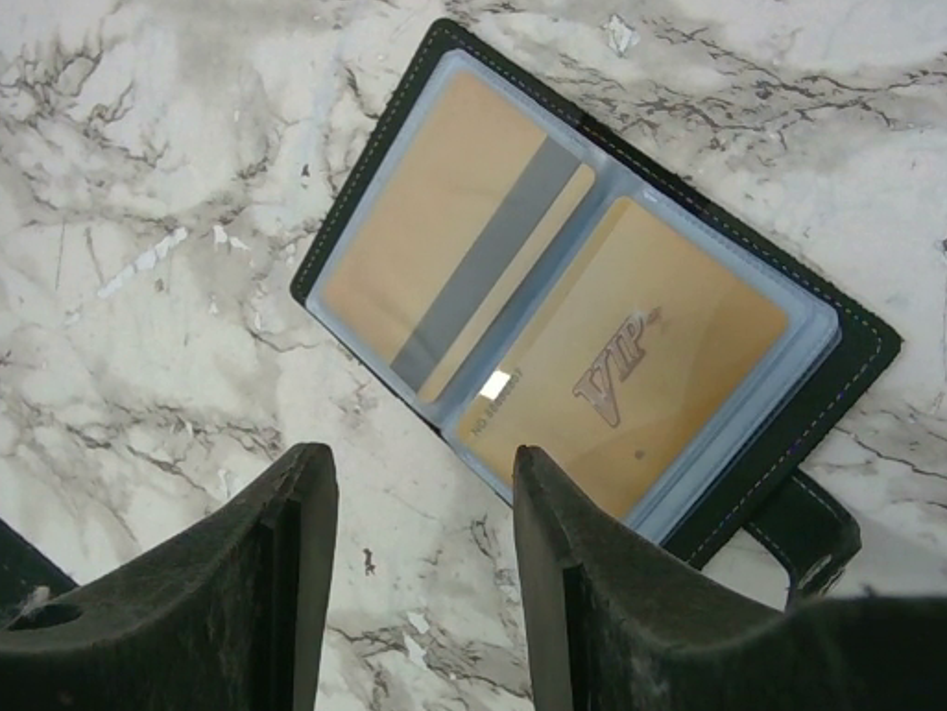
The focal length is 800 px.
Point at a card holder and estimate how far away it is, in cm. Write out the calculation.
Location: (495, 180)
Edge pixels: (500, 492), (704, 200)
Apparent size = sqrt((704 - 500)**2 + (492 - 200)**2) = 356 px
True size ~ 9.9 cm
Depth = focal length * true size / apparent size = 800 * 9.9 / 356 = 22.2 cm
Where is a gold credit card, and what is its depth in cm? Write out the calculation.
Location: (648, 335)
Edge pixels: (534, 314), (695, 435)
Apparent size = sqrt((695 - 534)**2 + (435 - 314)**2) = 201 px
True size ~ 5.4 cm
Depth = focal length * true size / apparent size = 800 * 5.4 / 201 = 21.5 cm
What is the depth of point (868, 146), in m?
0.190
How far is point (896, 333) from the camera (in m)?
0.189
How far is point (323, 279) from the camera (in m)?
0.262
